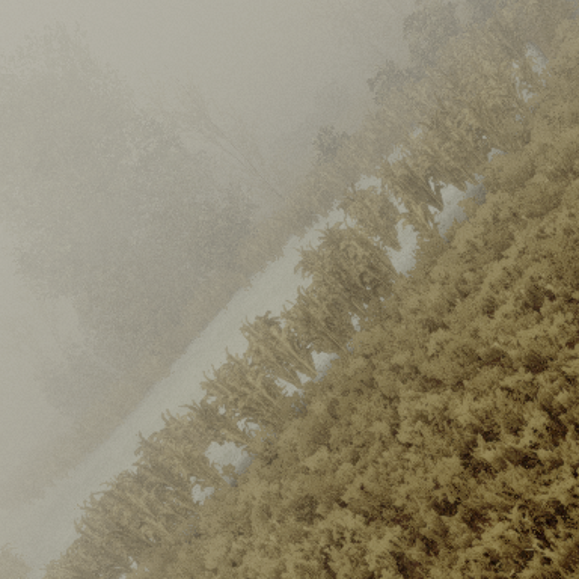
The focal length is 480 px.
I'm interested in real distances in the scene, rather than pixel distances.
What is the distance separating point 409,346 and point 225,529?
502cm

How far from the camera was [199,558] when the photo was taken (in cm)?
931

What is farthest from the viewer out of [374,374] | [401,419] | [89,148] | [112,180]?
[112,180]

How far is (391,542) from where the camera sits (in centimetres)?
621

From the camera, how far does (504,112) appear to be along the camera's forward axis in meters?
12.3

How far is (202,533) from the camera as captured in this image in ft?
34.6

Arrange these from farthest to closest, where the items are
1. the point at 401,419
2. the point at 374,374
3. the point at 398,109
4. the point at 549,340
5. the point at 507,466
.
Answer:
1. the point at 398,109
2. the point at 374,374
3. the point at 401,419
4. the point at 549,340
5. the point at 507,466

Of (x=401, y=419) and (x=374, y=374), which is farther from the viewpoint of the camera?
(x=374, y=374)

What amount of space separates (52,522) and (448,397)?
86.9 feet

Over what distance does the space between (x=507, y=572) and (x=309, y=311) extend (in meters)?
7.29

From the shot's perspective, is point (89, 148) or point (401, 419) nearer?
point (401, 419)

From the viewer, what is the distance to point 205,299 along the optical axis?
30659 millimetres

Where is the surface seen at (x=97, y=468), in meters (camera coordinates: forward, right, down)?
(26.51, -10.51, 9.91)

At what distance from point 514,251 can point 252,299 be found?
18.1 m

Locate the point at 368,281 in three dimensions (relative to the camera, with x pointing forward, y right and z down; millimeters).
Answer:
(11904, 1981, -165)

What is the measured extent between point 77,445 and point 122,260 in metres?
12.2

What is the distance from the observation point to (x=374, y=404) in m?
8.75

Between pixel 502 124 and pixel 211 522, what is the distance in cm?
1174

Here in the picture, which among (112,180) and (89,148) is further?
(112,180)

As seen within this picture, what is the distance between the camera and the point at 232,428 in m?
11.0

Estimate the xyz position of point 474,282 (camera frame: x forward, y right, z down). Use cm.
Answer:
(888, 348, -10)

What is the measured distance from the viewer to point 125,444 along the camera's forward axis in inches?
991
